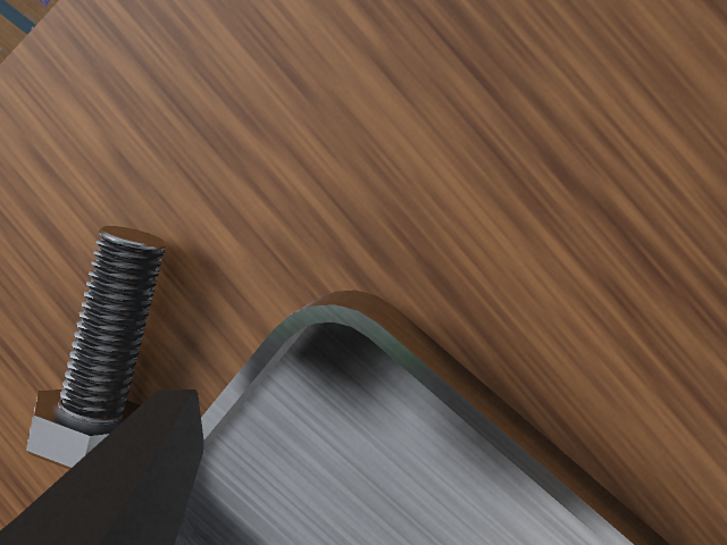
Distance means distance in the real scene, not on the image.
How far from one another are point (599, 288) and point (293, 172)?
5.8 centimetres

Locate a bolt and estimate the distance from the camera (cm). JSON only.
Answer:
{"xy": [100, 350], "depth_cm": 14.4}

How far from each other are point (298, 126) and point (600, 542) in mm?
91

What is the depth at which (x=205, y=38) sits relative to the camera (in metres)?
0.147

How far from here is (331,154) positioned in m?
0.145

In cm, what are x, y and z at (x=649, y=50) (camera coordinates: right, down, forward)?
(4.7, -3.7, 13.2)

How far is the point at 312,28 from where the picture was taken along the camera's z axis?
0.468ft

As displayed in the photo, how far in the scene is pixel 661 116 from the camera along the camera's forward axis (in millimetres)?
133

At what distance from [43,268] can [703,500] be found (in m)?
0.130

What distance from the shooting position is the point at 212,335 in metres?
0.154

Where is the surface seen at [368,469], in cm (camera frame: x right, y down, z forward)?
(0.1, 3.6, 14.7)

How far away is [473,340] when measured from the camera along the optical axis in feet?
0.472

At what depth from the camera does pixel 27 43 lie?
0.154 metres

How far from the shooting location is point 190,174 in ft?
0.494
